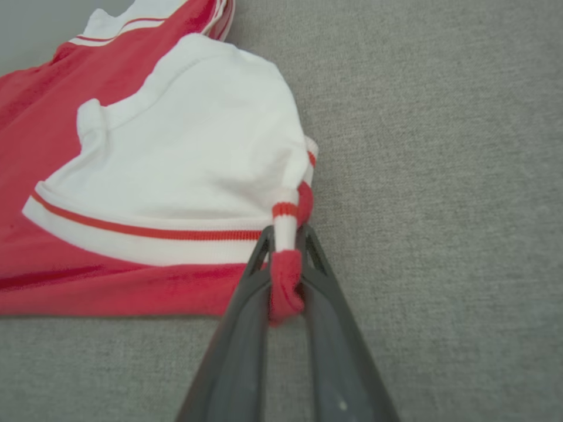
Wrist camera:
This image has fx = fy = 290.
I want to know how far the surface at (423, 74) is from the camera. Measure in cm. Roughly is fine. 14 centimetres
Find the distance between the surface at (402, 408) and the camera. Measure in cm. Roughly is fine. 9 centimetres
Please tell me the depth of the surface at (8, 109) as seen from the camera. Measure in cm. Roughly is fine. 21 centimetres
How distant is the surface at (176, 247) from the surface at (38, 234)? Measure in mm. 80 millimetres
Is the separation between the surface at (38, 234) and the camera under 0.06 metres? no
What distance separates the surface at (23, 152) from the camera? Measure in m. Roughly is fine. 0.18 metres
